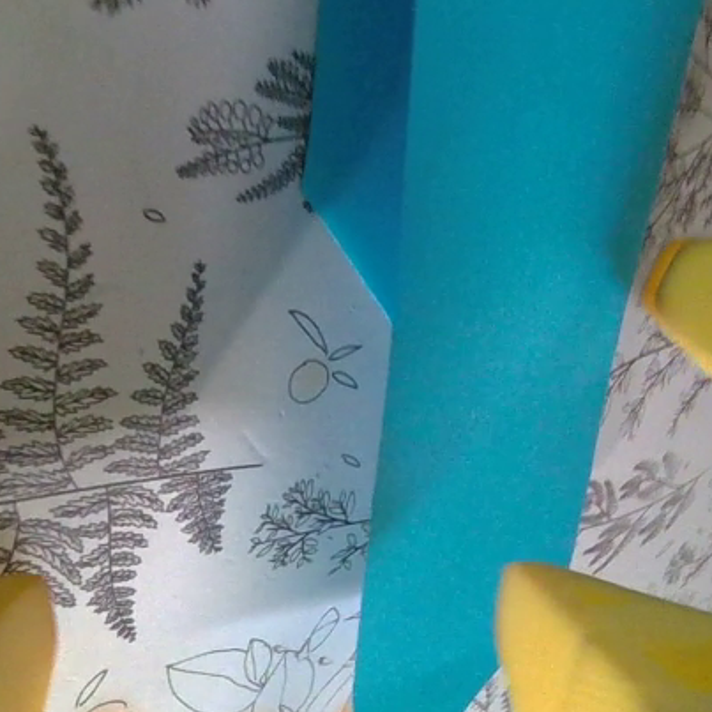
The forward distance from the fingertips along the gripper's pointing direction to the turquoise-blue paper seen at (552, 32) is 4.1 cm.
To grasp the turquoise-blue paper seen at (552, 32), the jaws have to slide right.
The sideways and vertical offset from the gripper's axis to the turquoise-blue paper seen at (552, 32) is 4.0 cm to the right and 7.0 cm up.
